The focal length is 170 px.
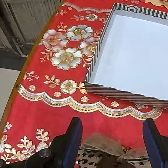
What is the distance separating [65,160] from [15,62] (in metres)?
1.500

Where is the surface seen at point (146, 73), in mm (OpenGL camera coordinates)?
(116, 21, -293)

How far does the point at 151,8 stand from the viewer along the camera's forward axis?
0.396 metres

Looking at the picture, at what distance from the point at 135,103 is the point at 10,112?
220 mm

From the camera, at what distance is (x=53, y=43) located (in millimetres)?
351

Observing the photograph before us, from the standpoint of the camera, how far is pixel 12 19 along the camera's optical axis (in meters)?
1.099

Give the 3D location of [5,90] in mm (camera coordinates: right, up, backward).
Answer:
(-681, -56, -1320)

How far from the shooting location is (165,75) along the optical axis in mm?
287

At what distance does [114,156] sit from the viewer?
0.203 meters

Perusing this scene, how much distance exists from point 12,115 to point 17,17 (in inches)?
41.00

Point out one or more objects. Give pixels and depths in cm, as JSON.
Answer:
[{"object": "spotted bow", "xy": [90, 158], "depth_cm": 23.4}]

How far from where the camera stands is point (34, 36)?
1.232m

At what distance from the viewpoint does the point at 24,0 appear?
92.9 cm

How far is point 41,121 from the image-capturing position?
273 mm

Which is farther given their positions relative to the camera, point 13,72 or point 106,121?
point 13,72

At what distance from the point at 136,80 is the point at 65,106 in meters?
0.135

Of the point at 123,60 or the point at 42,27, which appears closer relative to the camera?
the point at 123,60
